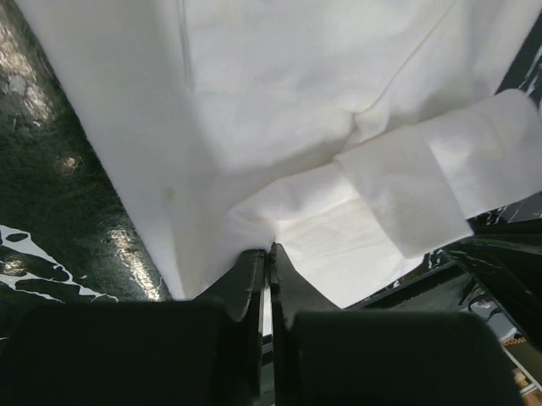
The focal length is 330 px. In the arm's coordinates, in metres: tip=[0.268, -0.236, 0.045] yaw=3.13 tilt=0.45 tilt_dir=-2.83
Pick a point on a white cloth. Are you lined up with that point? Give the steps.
White cloth: at (183, 154)
Going straight down, the gripper lands at: (255, 227)
Gap right in the picture ≈ -0.025 m
Gap up in the picture ≈ 0.040 m
Picture right, in the arm's axes = (cos(yaw), sin(yaw)) = (cos(3.13), sin(3.13)) = (-1.000, 0.012)
Picture up, in the arm's axes = (-sin(yaw), cos(yaw)) = (-0.012, -1.000)
Move = gap right × picture right + gap up × picture up = -0.025 × (-1.000, 0.012) + 0.040 × (-0.012, -1.000) = (0.025, -0.040) m
New position = tip + move = (0.268, -0.236) + (0.025, -0.040) = (0.293, -0.276) m
Distance to move = √(0.025² + (-0.040)²) = 0.047 m
Lined up (within 0.02 m)? 0.047 ≥ 0.02, so no
